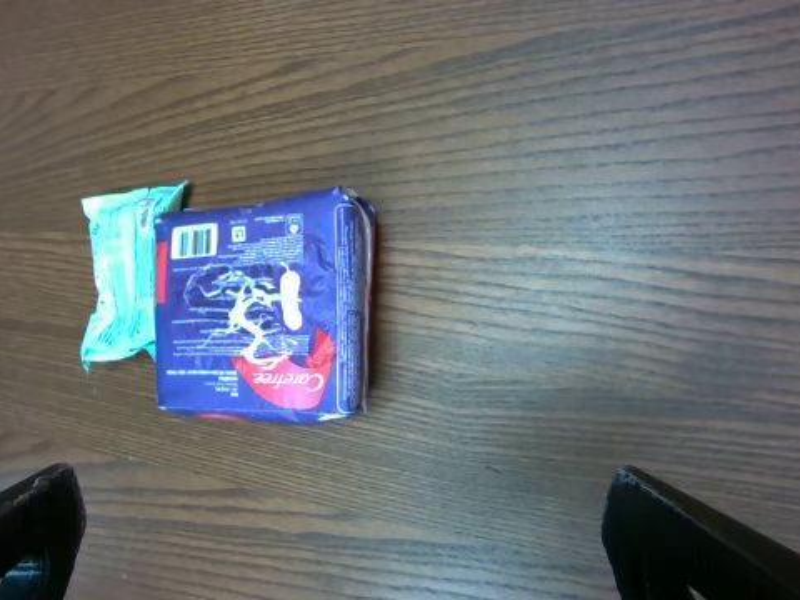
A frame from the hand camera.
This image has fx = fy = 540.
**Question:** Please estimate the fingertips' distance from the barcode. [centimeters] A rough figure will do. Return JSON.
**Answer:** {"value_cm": 24}

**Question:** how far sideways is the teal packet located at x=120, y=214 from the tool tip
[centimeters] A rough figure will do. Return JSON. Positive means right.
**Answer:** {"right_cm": -15}

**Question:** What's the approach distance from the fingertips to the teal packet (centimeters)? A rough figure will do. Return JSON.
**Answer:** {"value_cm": 29}

